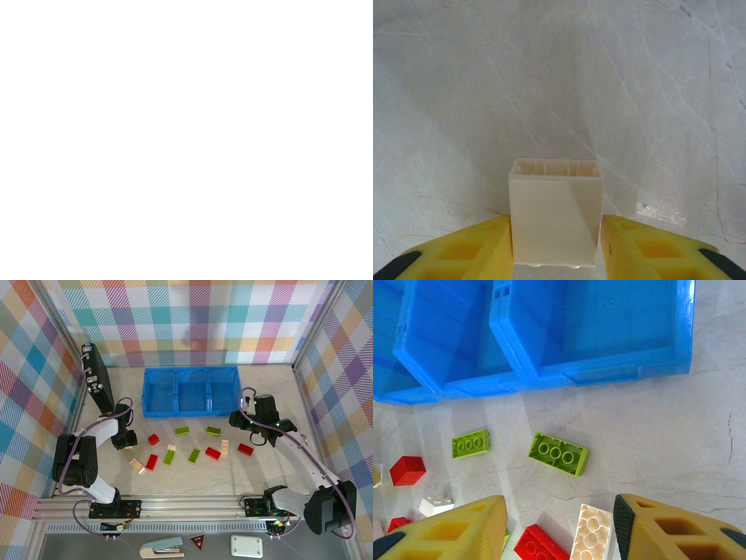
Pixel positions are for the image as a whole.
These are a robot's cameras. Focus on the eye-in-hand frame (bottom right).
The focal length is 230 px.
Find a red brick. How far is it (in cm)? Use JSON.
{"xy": [542, 545], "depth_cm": 24.4}
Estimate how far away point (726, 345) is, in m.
0.219
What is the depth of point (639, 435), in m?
0.240
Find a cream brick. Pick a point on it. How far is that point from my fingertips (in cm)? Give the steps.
Where the fingertips would meet: pixel (560, 507), depth ≈ 9.3 cm
Cream brick: pixel (592, 532), depth ≈ 22.5 cm
Ahead = object depth − fingertip depth = 22.5 − 9.3 = 13.2 cm
Right of the fingertips ≈ 3.4 cm
Down from the fingertips ≈ 7.6 cm
Straight-line distance = √(ahead² + right² + down²) = √(13.2² + 3.4² + 7.6²) = 15.6 cm
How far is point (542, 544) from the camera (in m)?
0.240
